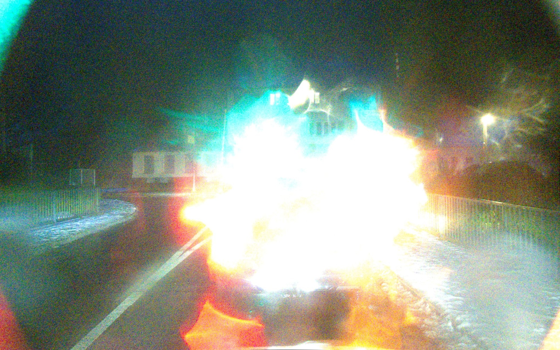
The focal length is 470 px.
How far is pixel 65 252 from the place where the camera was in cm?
986

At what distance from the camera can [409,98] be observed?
12261 mm

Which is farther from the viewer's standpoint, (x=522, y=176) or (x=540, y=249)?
(x=522, y=176)

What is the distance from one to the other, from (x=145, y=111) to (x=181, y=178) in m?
22.2

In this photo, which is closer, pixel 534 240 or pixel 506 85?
pixel 534 240

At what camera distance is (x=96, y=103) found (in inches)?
2572

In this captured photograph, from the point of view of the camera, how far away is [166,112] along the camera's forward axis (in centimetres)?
7073

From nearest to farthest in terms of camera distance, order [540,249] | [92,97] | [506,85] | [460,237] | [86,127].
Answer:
1. [540,249]
2. [460,237]
3. [506,85]
4. [86,127]
5. [92,97]

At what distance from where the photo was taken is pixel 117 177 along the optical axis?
5972 cm

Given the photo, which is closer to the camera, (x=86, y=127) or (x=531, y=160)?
(x=531, y=160)

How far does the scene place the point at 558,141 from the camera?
42.7ft

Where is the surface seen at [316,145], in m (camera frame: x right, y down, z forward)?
(3.29, -2.59, 49.07)

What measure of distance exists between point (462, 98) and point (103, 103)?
59.2 m

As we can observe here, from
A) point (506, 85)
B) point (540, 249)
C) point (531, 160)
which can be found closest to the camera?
point (540, 249)

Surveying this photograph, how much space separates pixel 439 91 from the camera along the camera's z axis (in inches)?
489

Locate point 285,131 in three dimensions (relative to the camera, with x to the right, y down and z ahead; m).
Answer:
(0.05, -4.04, 49.45)

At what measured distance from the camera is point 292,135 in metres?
49.5

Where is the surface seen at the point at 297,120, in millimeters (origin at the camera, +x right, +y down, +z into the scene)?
(1311, -5114, 49396)

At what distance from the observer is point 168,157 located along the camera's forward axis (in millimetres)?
50288

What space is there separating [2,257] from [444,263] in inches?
303

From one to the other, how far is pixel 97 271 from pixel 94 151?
59752 mm

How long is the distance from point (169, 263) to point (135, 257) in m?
1.05

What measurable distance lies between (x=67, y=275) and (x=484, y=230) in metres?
6.94
